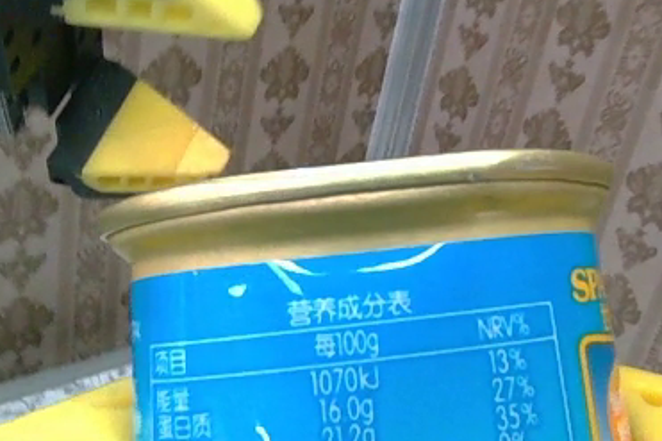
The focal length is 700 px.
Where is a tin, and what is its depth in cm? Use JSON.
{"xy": [375, 374], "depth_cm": 6.2}
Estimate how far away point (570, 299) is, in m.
0.07
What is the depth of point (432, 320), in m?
0.06
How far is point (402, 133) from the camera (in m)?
0.95
